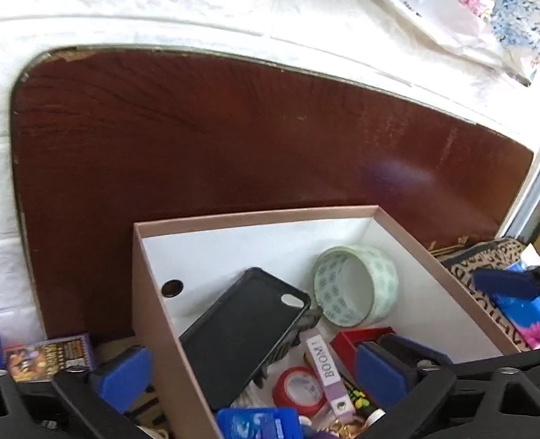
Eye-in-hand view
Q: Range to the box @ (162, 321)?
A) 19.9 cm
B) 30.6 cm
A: A
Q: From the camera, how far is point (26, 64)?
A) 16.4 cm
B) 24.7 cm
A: A
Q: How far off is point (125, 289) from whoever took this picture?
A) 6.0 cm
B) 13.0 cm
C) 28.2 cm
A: C
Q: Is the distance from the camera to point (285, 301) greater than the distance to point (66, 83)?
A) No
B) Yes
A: B
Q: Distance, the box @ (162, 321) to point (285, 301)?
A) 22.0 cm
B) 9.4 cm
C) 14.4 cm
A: C
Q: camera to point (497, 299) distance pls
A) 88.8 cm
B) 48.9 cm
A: B
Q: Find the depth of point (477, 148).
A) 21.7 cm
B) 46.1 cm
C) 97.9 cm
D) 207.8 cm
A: B
